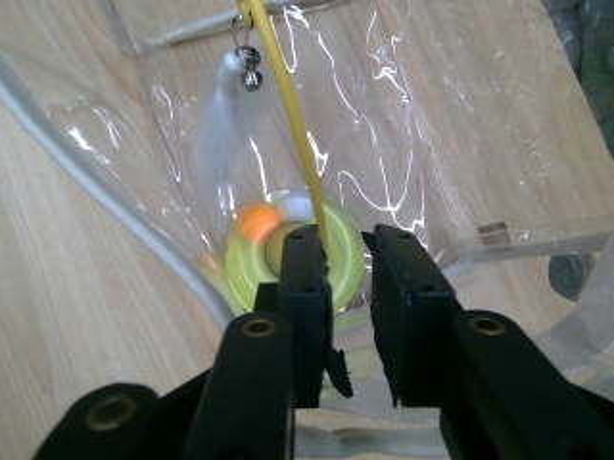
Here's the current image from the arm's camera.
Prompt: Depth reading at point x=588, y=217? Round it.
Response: 0.36 m

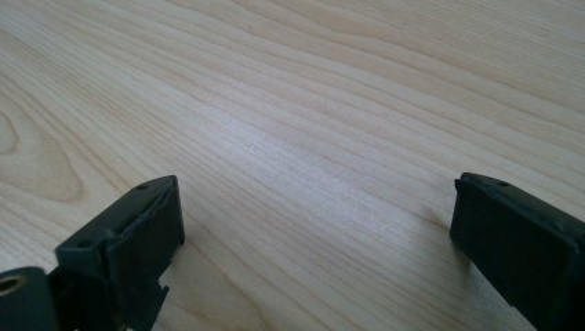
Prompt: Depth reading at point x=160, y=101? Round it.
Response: 0.13 m

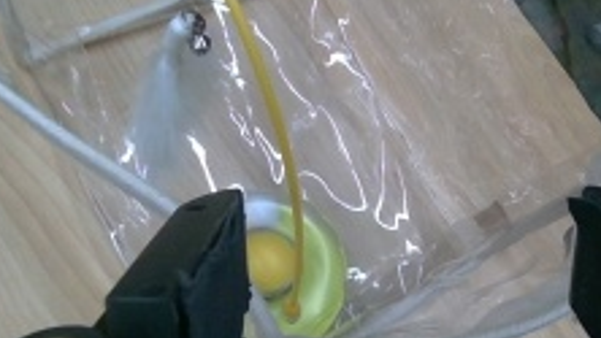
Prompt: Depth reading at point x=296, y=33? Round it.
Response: 0.41 m

